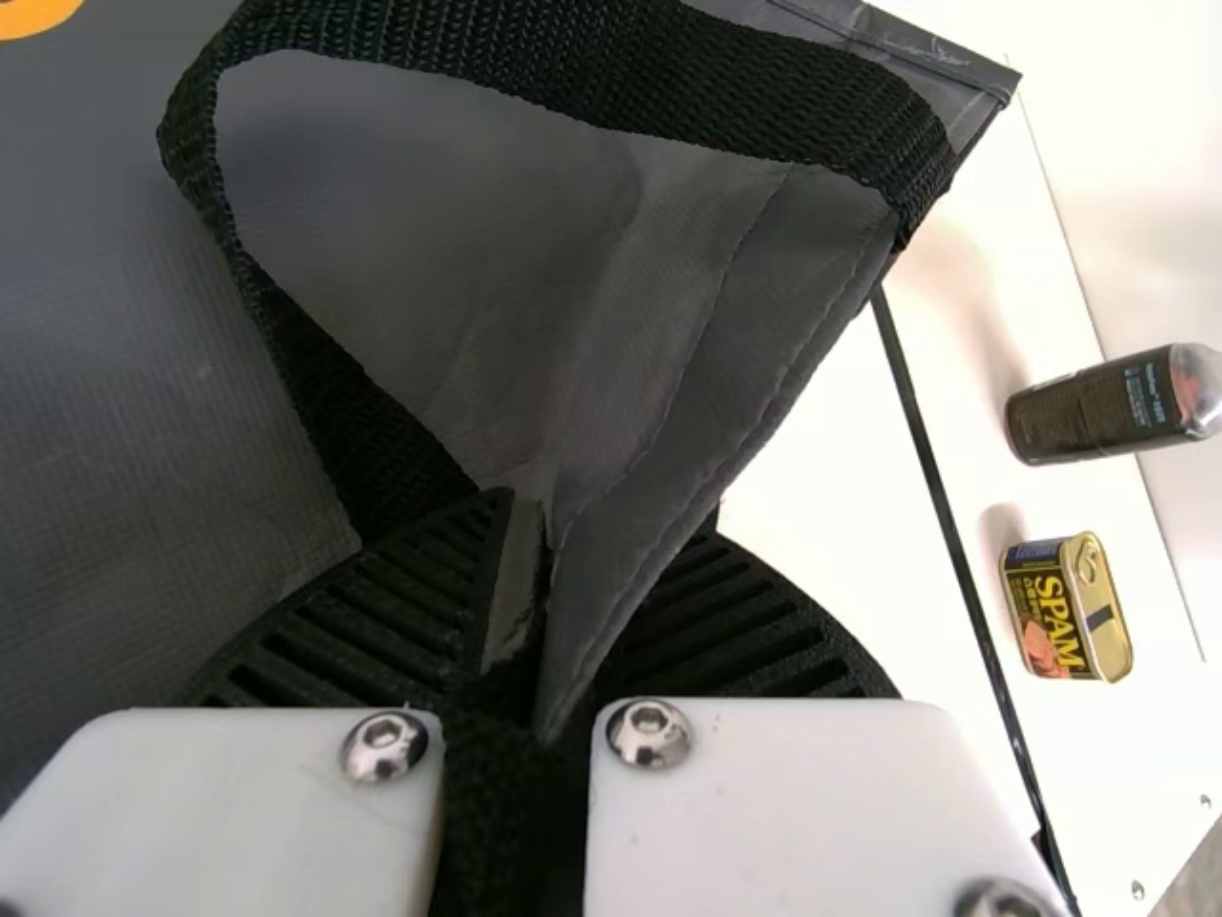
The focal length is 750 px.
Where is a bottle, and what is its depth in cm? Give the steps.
Pixel: (1152, 400)
Opposite edges: (1108, 361), (1124, 451)
Size in pixels = sqrt((1124 - 1108)^2 + (451 - 361)^2) = 91 px
Physical size ≈ 6.3 cm
Distance from the camera = focal length * physical size / size in pixels = 750 * 6.3 / 91 = 51.9 cm
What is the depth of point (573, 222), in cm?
22.3
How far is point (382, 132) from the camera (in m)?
0.220
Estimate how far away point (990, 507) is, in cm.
53.2
